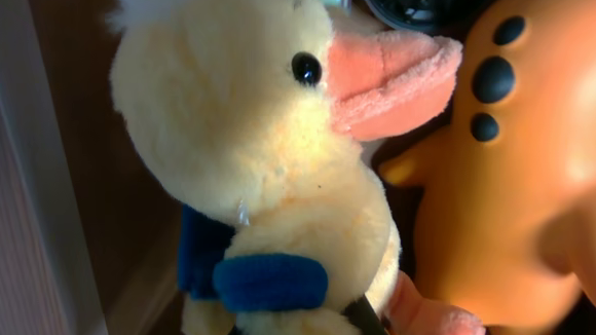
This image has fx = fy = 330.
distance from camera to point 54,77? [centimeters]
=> 18.2 cm.
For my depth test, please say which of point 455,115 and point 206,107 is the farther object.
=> Point 455,115.
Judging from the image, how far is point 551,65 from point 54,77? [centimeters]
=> 22.2 cm.
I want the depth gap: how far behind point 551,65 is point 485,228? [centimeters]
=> 2.3 cm.
